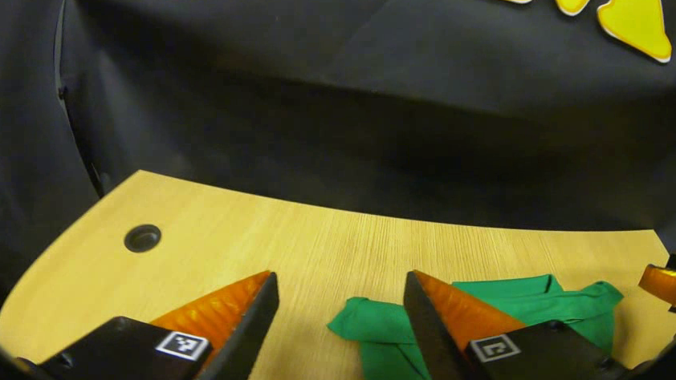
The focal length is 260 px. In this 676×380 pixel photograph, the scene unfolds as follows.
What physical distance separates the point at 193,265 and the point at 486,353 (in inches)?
12.17

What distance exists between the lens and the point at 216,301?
0.108m

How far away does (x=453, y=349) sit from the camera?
7.5cm

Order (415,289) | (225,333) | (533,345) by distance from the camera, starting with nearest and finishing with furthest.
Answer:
(533,345) < (225,333) < (415,289)

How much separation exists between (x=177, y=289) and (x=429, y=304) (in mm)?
269

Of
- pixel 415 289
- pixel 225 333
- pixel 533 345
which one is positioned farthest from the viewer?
pixel 415 289

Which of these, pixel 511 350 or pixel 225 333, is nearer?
pixel 511 350

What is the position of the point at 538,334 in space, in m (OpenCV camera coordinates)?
(0.076, 0.066, 0.061)

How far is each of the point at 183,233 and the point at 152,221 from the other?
0.076 metres

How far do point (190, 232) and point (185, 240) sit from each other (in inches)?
0.71

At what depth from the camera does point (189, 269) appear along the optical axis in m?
0.260

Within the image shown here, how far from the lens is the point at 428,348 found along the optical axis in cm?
9.5

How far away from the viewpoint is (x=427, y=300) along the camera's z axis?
0.117m

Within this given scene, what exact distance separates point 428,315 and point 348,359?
0.504 feet

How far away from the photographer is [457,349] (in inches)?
2.91

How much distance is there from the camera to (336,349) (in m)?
0.206

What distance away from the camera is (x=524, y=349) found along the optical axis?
0.056m

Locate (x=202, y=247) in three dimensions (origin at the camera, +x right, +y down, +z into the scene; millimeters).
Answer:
(-175, 84, 291)

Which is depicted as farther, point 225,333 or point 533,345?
point 225,333

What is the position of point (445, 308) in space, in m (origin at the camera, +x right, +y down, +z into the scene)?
(0.051, 0.067, 0.106)

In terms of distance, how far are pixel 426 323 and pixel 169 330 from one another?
0.117 metres

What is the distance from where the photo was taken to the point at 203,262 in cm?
27.2

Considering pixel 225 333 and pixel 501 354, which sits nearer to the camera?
pixel 501 354
